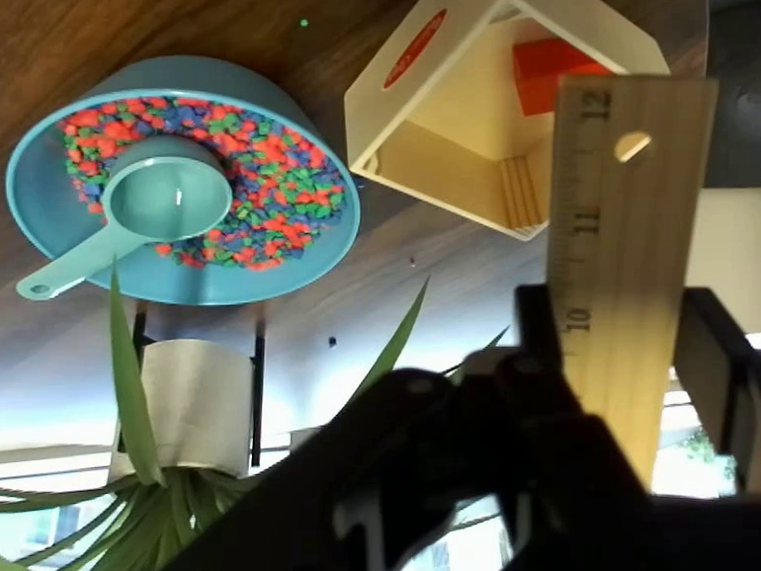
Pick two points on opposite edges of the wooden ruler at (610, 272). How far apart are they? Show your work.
Actual span: about 3.0 cm
Endpoints: (547, 264), (685, 283)
Apparent span = sqrt((685 - 547)^2 + (283 - 264)^2) = 139 px
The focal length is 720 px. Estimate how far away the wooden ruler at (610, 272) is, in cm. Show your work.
Distance = focal length * actual span / apparent span = 720 * 3.0 / 139 = 15.5 cm
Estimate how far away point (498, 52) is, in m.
0.418
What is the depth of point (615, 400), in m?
0.167
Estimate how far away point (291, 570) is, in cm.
8.3
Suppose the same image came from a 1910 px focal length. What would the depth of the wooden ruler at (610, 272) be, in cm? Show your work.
Distance = focal length * actual span / apparent span = 1910 * 3.0 / 139 = 41.2 cm
